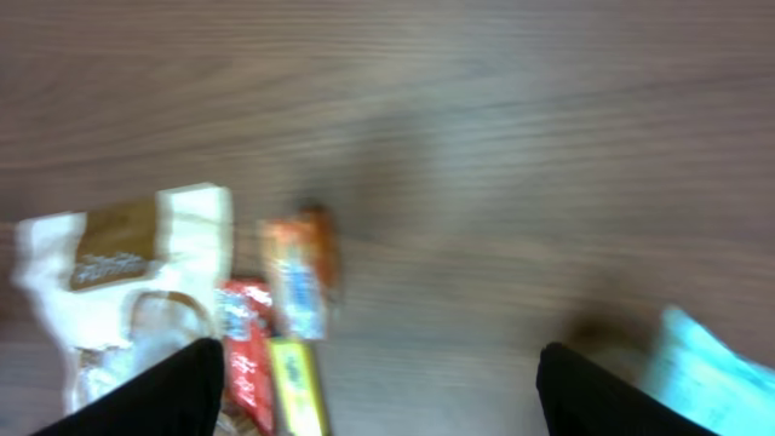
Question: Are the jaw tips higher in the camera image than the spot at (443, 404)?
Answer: Yes.

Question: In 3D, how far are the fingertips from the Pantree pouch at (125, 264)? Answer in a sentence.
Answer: The Pantree pouch at (125, 264) sits 25.2 cm from the gripper's fingertips.

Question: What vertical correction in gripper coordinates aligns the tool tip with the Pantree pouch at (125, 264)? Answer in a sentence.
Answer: The TCP, moving up or down in the tool frame to center on the Pantree pouch at (125, 264), needs to go 7.2 cm down.

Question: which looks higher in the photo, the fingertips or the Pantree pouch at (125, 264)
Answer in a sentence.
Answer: In the photo, the Pantree pouch at (125, 264) appears higher than the fingertips.

